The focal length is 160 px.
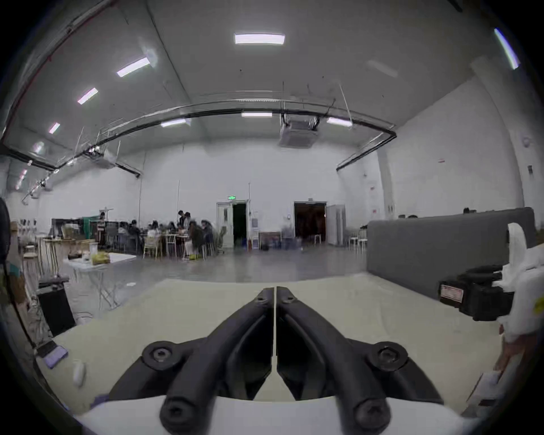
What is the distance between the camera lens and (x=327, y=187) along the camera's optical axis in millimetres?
7634

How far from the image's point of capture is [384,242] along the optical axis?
115.0 cm

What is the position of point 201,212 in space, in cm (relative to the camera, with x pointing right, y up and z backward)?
(-320.5, 23.7, -692.6)

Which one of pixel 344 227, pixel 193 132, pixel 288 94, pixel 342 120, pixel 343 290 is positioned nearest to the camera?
pixel 343 290

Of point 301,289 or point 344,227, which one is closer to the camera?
point 301,289

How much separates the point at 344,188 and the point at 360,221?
1911 millimetres

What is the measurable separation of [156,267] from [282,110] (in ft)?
16.359

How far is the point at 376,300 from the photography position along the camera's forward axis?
81.3 cm

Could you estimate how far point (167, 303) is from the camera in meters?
0.813

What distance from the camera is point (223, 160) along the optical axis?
7.129 metres

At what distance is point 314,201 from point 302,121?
4.350m

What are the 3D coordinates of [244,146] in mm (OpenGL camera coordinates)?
(-1317, 3465, -7264)

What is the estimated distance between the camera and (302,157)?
7.559 m

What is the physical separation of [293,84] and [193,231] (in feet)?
18.086

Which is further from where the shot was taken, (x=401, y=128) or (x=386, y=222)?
(x=401, y=128)

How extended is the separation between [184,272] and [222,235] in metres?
2.626

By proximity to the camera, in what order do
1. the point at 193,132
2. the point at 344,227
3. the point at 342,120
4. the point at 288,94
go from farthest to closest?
the point at 344,227 → the point at 193,132 → the point at 288,94 → the point at 342,120

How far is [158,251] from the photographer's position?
4490 mm

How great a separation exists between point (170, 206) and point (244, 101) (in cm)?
567.7

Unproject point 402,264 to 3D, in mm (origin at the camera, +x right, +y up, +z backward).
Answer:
(976, -352, -919)

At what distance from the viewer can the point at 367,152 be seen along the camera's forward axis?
534.2 cm

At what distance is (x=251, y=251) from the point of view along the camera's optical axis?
6381 millimetres

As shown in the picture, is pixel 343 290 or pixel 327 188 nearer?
pixel 343 290
